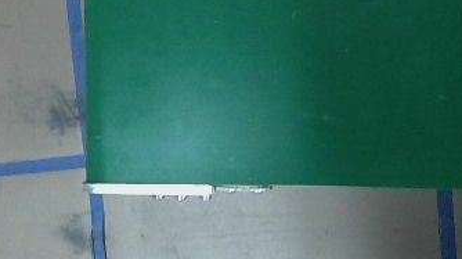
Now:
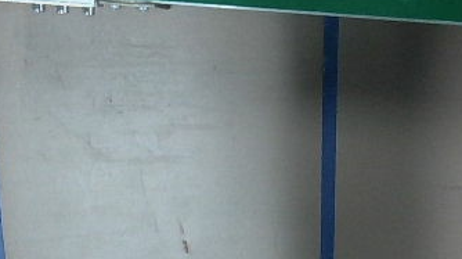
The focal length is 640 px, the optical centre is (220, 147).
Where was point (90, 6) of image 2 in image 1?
[206, 193]
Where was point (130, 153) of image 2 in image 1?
out of view
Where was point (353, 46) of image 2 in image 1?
out of view
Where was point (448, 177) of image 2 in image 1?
out of view
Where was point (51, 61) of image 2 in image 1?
[166, 234]
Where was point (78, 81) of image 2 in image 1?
[192, 252]
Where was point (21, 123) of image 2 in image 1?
out of view
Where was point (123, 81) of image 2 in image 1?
[236, 250]
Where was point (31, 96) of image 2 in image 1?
out of view
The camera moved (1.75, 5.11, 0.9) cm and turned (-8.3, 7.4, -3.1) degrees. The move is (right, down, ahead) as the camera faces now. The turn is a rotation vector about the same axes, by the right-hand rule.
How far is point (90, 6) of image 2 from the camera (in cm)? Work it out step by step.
Same point in image 1: (206, 193)
Lens distortion: small
Corrected for the turn = (206, 193) rotated by (8.3, -7.4, 3.1) degrees = (123, 97)
Parallax in y = 97 - 6 = 91 px
Pixels from centre = 97 - 147 = -50 px
Depth = (focal length × move down - pixels from centre × move ahead) / parallax = (640 × 5.11 - (-50) × 0.9) / 91 = (3270.4 - (-45)) / 91 = 3315.4 / 91 = 36.4 cm
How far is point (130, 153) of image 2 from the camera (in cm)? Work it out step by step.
Same point in image 1: out of view, so can't triangulate
Depth ≈ 45.2 cm
